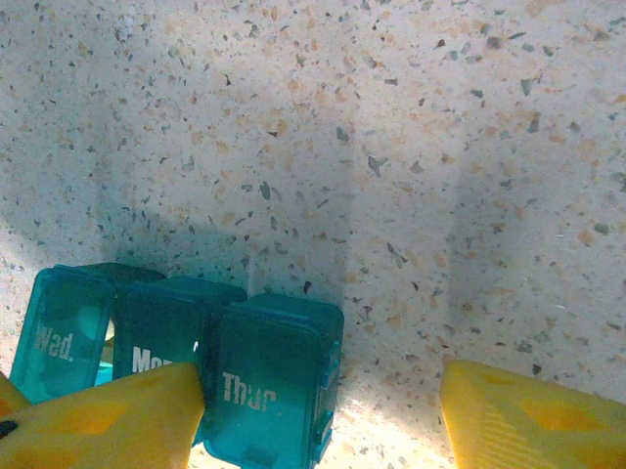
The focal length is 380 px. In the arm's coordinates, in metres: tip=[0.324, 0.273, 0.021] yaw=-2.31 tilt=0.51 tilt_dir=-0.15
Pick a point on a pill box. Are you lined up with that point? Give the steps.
Pill box: pixel (264, 377)
Going straight down, the gripper lands at: (320, 380)
Offset right in the image ≈ -0.010 m
Offset up in the image ≈ 0.004 m
Image right, in the arm's axes = (cos(yaw), sin(yaw)) = (cos(-2.31), sin(-2.31)) = (-0.674, -0.739)
Image up, in the arm's axes = (-sin(yaw), cos(yaw)) = (0.739, -0.674)
Move = offset right × image right + offset up × image up = -0.010 × (-0.674, -0.739) + 0.004 × (0.739, -0.674) = (0.010, 0.005) m
New position = tip + move = (0.324, 0.273) + (0.010, 0.005) = (0.334, 0.278) m
Distance to move = √(0.010² + 0.005²) = 0.011 m
Lined up (within 0.02 m)? 0.011 < 0.02, so yes
